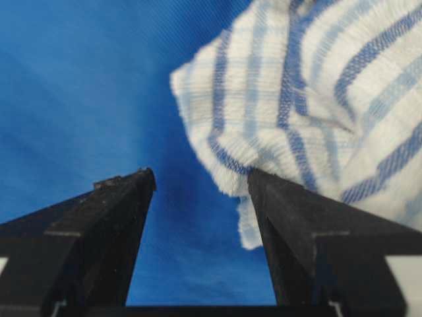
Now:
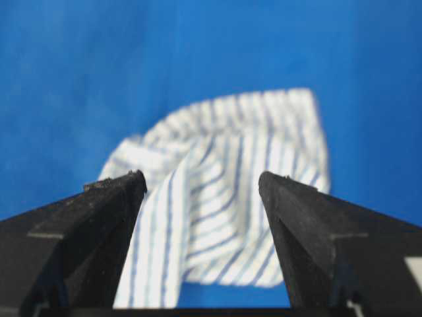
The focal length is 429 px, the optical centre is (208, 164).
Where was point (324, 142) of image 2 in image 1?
out of view
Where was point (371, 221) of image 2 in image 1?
on the gripper
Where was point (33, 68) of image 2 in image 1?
out of view
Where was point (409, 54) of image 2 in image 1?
out of view
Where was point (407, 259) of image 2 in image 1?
on the gripper
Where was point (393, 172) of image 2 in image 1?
out of view
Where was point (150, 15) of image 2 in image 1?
out of view
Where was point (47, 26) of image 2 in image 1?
out of view
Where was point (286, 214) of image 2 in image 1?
on the gripper
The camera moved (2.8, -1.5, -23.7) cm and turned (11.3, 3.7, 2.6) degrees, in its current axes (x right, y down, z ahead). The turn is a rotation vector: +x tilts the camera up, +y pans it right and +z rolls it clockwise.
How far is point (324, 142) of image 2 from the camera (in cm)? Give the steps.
In image 1: out of view, so can't triangulate
Depth by eye ≈ 44.3 cm
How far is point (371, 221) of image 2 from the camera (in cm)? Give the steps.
In image 1: it moves with the camera, so can't triangulate
Depth by eye ≈ 9.3 cm
